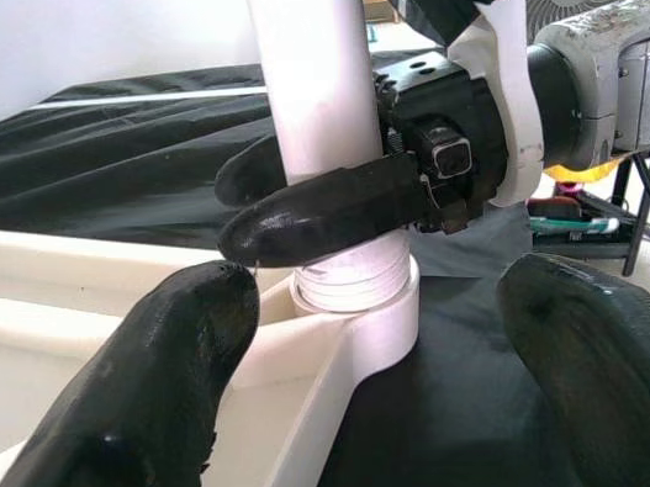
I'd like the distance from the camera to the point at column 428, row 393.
roughly 21.3 cm
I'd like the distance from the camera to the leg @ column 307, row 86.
roughly 16.5 cm
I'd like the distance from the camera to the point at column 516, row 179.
roughly 17.3 cm
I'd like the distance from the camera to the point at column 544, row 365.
roughly 8.3 cm
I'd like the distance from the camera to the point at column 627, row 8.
roughly 18.0 cm
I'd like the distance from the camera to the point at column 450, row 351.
roughly 23.3 cm
